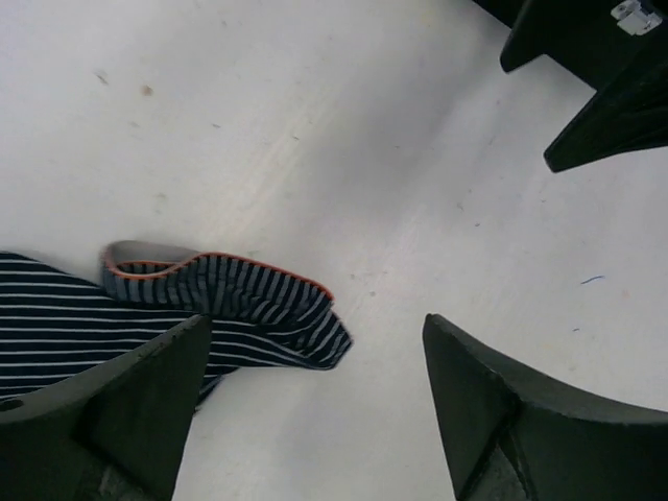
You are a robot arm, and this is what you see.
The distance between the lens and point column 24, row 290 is 0.227 m.
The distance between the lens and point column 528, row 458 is 0.072 m.
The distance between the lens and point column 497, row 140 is 0.322 m.
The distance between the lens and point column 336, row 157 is 0.288 m.
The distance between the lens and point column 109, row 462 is 0.082 m.
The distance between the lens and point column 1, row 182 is 0.237 m.
